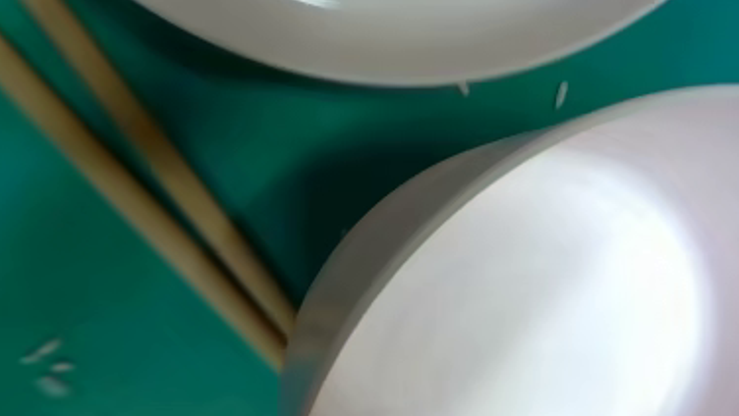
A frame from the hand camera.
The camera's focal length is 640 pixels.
From the lens, the surface at x=392, y=67 is about 13.4 cm away.
From the lens, the surface at x=478, y=104 is about 15.3 cm away.
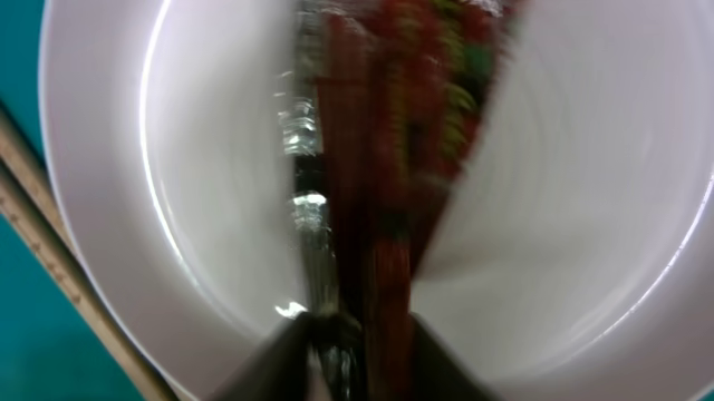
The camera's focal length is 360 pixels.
From the lens, the surface at x=293, y=378 is about 6.9 cm away.
From the lens, the surface at x=544, y=195 is about 10.3 cm away.
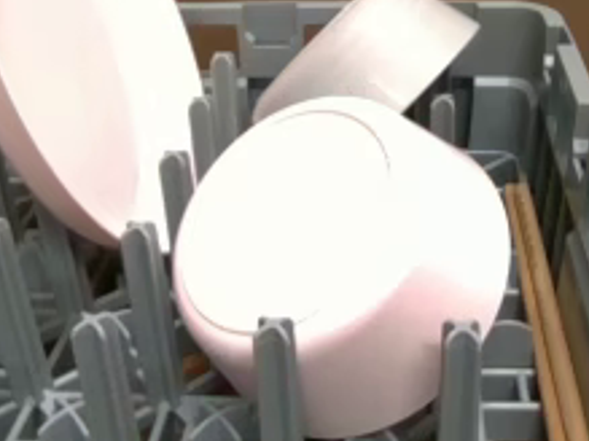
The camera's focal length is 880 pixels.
From the lens, the surface at x=227, y=345 is about 27.1 cm away.
From the lens, the surface at x=566, y=41 is about 39.6 cm away.
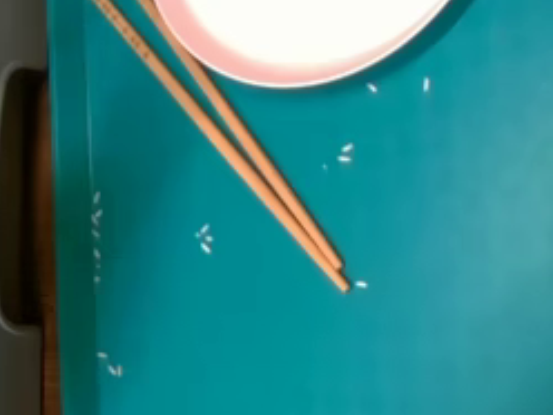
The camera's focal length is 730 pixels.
From the lens, the surface at x=237, y=146 is about 37.1 cm away.
From the lens, the surface at x=458, y=375 is about 31.3 cm away.
